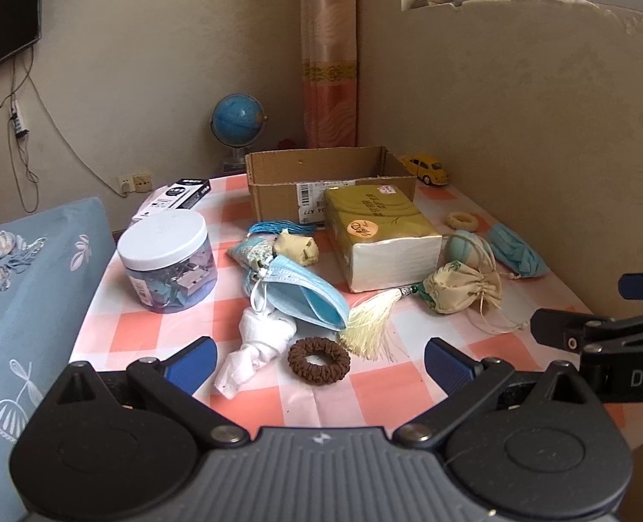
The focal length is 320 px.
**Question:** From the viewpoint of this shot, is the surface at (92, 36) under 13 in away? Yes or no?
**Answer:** No.

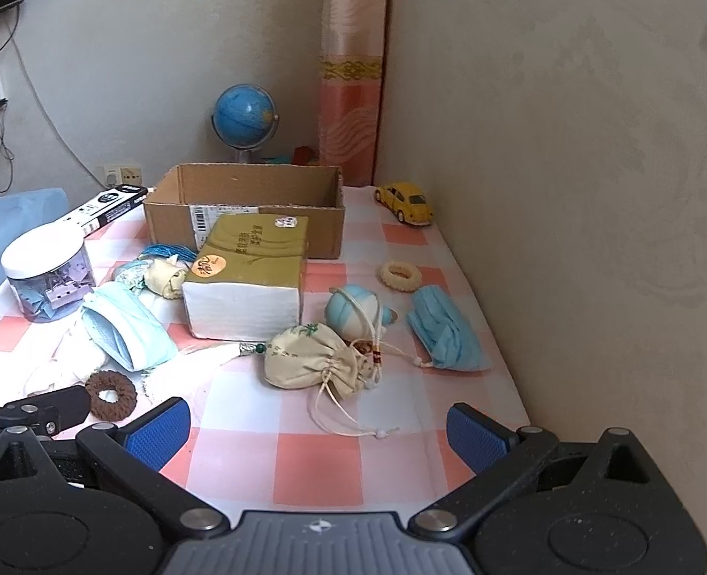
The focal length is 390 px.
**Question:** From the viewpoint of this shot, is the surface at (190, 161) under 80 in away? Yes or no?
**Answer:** Yes.

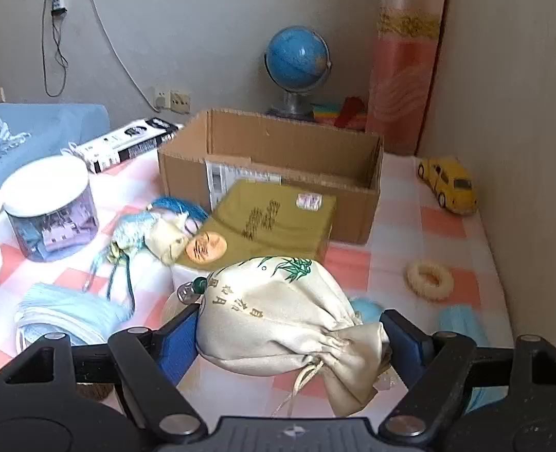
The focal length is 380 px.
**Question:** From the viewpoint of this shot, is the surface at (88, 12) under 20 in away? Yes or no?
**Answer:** No.

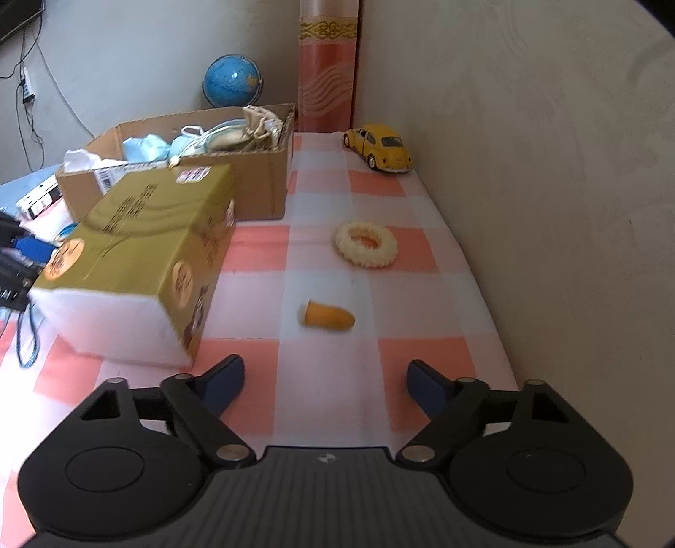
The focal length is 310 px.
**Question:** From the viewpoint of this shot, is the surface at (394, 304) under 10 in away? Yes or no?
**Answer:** Yes.

